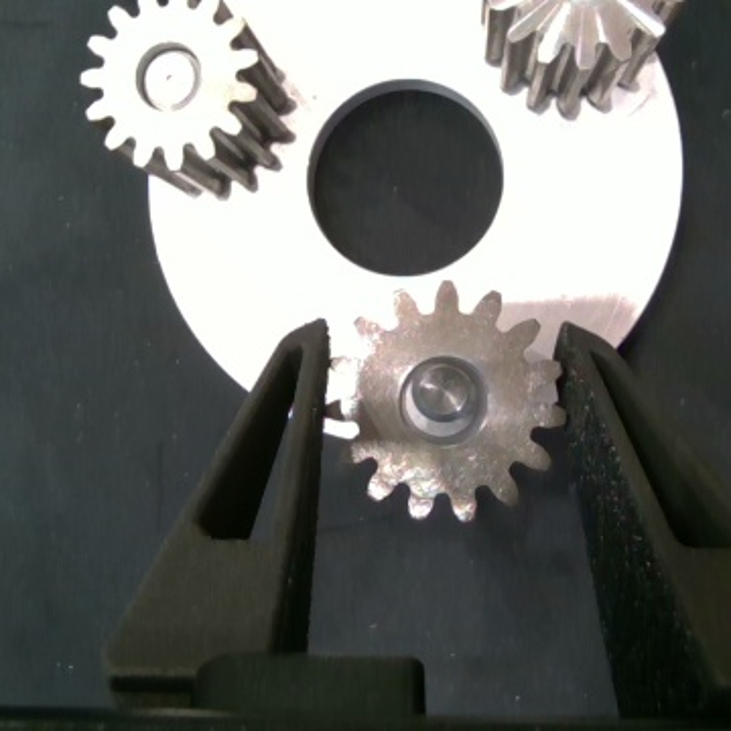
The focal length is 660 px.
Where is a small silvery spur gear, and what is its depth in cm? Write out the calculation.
Location: (447, 407)
Edge pixels: (433, 310), (476, 509)
Size in pixels = √((476 − 433)² + (509 − 310)²) = 204 px
Physical size ≈ 3.6 cm
Depth = focal length × physical size / size in pixels = 660 × 3.6 / 204 = 11.6 cm
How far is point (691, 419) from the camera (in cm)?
17.4
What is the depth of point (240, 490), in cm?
8.9
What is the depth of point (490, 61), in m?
0.169
